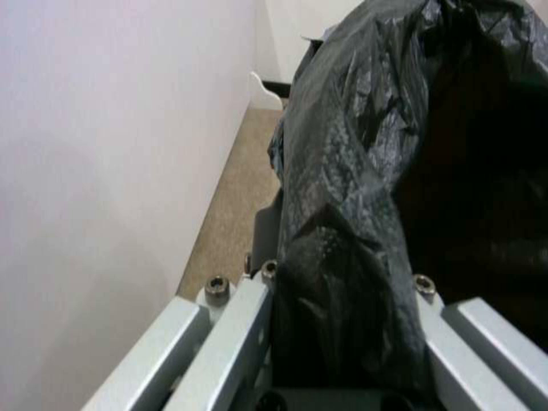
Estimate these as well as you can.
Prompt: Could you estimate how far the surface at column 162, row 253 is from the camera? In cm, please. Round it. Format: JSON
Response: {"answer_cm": 44}

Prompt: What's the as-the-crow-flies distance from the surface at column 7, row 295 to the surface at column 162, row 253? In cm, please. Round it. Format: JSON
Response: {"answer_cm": 24}

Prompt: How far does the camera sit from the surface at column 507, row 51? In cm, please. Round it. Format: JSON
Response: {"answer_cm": 15}

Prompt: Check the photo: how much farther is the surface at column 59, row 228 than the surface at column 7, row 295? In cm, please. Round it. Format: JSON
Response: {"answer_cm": 4}

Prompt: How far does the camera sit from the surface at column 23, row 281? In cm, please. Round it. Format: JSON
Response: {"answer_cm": 21}

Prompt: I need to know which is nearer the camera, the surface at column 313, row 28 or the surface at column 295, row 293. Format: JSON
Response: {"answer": "surface at column 295, row 293"}

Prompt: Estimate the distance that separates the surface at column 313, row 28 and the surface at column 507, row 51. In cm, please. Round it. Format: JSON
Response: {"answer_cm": 104}

